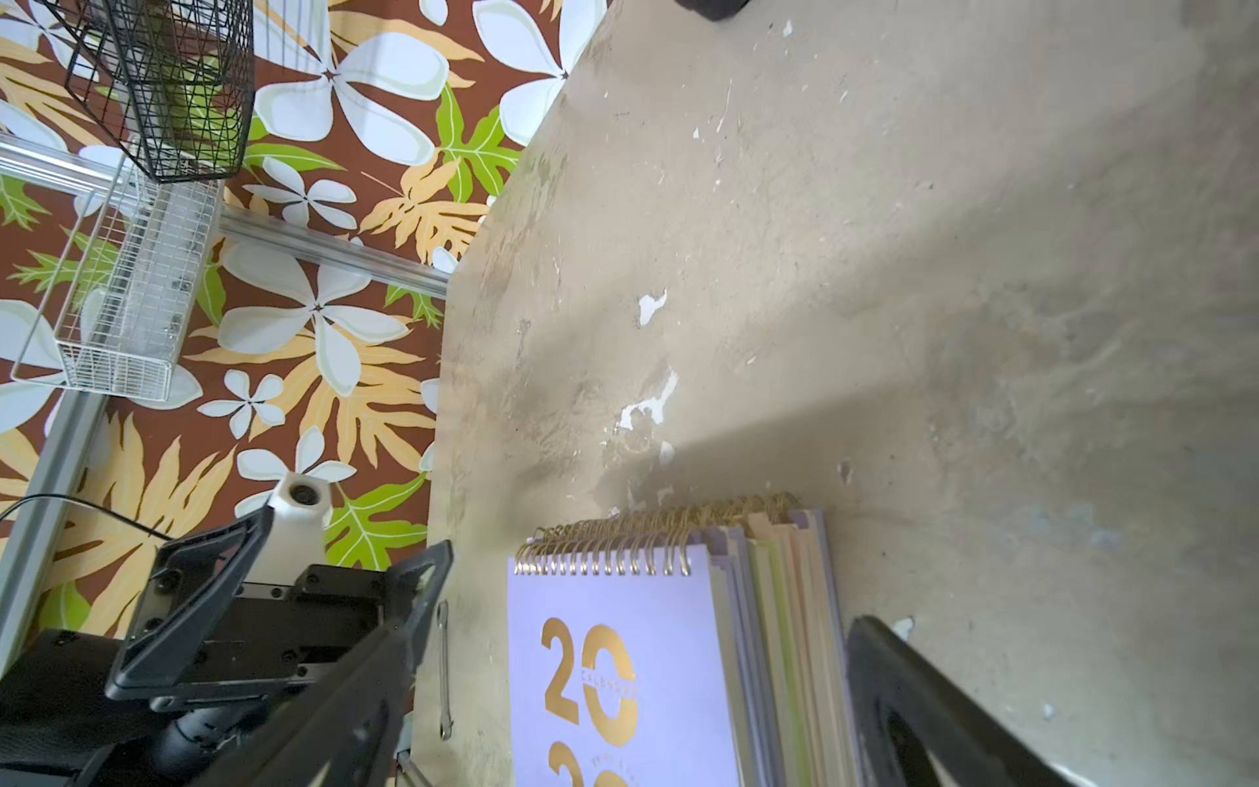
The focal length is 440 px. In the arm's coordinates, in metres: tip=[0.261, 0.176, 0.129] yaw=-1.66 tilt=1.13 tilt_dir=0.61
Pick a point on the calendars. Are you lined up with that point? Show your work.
Calendars: at (614, 680)
Going straight down, the gripper lands at: (893, 602)
Offset right in the image ≈ -0.065 m
Offset up in the image ≈ -0.026 m
Image right, in the arm's axes = (cos(yaw), sin(yaw)) = (cos(-1.66), sin(-1.66)) = (-0.089, -0.996)
Image up, in the arm's axes = (-sin(yaw), cos(yaw)) = (0.996, -0.089)
Move = offset right * image right + offset up * image up = -0.065 * (-0.089, -0.996) + (-0.026) * (0.996, -0.089) = (-0.020, 0.067) m
New position = tip + move = (0.261, 0.176) + (-0.020, 0.067) = (0.241, 0.243) m
Length of the move = sqrt((-0.020)^2 + 0.067^2) = 0.070 m
Lined up (within 0.02 m)? 0.070 >= 0.02, so no
